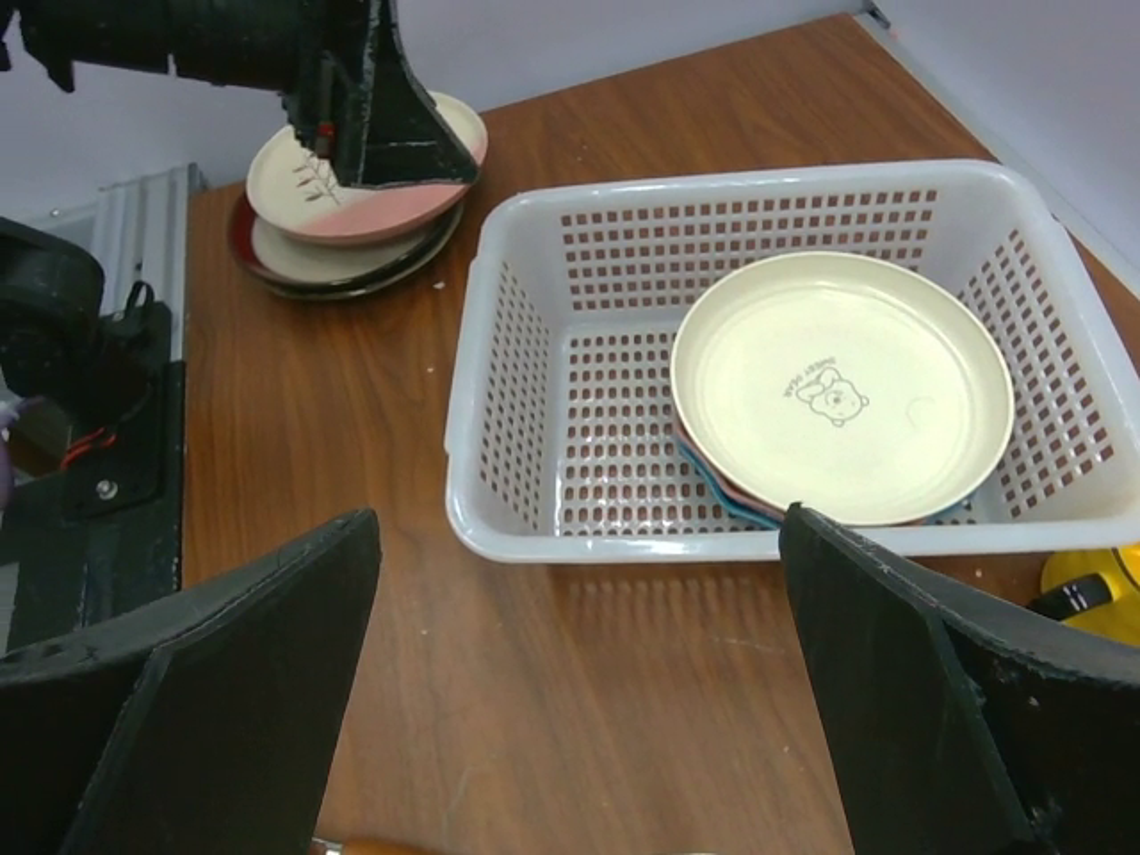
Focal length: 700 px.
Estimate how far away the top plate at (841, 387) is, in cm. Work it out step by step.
Actual span ~ 19.6 cm
Edges: (675, 348), (1010, 426)
Apparent span = sqrt((1010 - 675)**2 + (426 - 348)**2) = 344 px
Depth = focal length * actual span / apparent span = 700 * 19.6 / 344 = 39.9 cm
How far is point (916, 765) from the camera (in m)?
0.089
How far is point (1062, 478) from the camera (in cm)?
37.2
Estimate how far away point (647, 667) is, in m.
0.404
